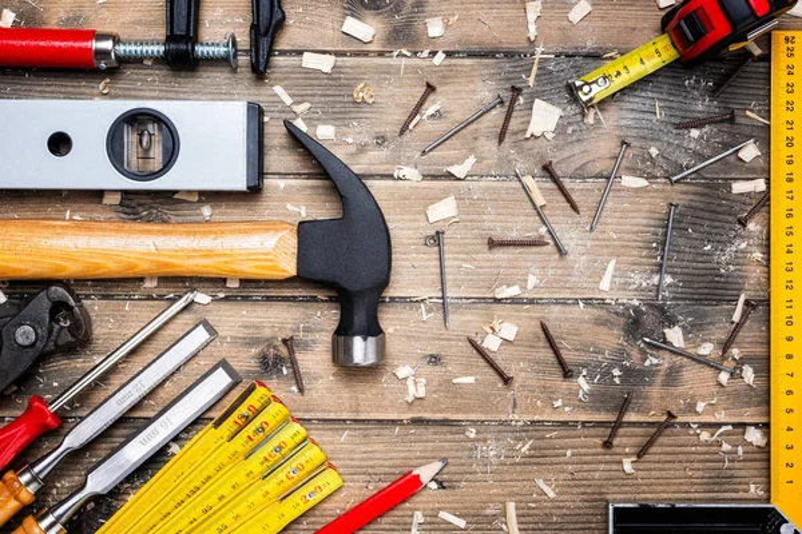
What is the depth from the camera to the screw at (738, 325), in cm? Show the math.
Edge pixels: (752, 300), (724, 356)
True span parallel to the image plane ≈ 3.5 cm
Span in the image = √((752 − 724)² + (356 − 300)²) = 63 px
Focal length ≈ 1420 px
Distance = focal length × true span / span in the image = 1420 × 3.5 / 63 = 78.9 cm
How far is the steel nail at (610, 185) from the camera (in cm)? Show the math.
Edge pixels: (626, 140), (591, 232)
True span parallel to the image plane ≈ 5.5 cm
Span in the image = √((626 − 591)² + (232 − 140)²) = 98 px
Distance = focal length × true span / span in the image = 1420 × 5.5 / 98 = 79.7 cm
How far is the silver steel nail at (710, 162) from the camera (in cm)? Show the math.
Edge pixels: (669, 181), (755, 141)
True span parallel to the image plane ≈ 5.3 cm
Span in the image = √((755 − 669)² + (181 − 141)²) = 95 px
Distance = focal length × true span / span in the image = 1420 × 5.3 / 95 = 79.2 cm
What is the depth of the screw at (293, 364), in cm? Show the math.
Edge pixels: (287, 336), (301, 394)
True span parallel to the image plane ≈ 3.3 cm
Span in the image = √((301 − 287)² + (394 − 336)²) = 60 px
Distance = focal length × true span / span in the image = 1420 × 3.3 / 60 = 78.1 cm
